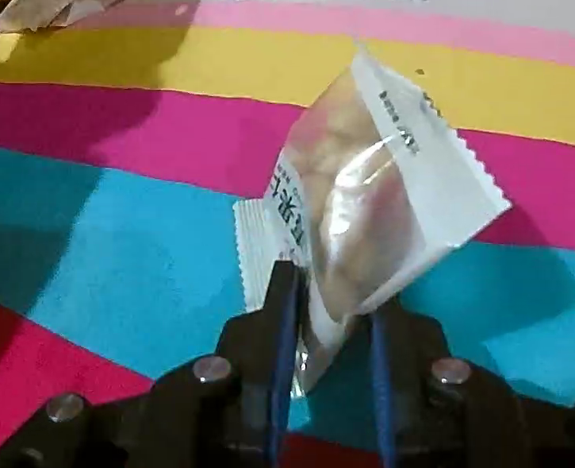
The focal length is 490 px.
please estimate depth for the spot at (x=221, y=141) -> 16.2 cm.
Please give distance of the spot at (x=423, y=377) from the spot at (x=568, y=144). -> 9.7 cm.
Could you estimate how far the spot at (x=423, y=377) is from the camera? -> 8.4 cm.
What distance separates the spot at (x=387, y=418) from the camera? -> 7.8 cm.
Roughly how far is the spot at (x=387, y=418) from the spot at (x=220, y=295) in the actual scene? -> 6.8 cm.
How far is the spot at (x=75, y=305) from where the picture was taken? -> 14.1 cm.
